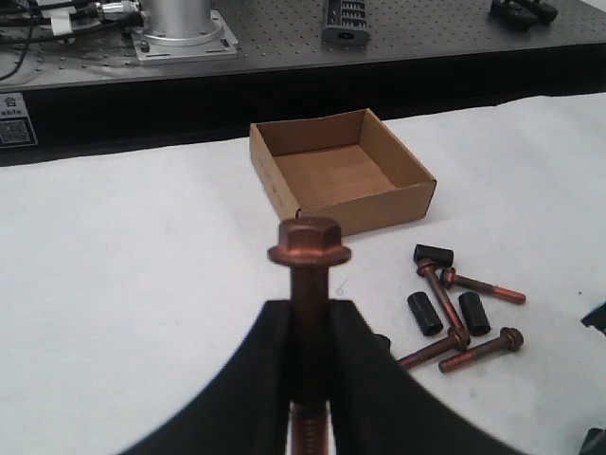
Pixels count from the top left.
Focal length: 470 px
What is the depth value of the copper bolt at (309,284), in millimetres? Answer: around 107 mm
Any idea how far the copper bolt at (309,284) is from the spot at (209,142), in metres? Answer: around 0.475 m
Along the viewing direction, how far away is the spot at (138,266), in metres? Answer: around 0.410 m
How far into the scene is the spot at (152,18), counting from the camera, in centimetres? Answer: around 58.0 cm
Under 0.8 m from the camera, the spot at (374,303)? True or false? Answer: true
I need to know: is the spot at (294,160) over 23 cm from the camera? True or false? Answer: true
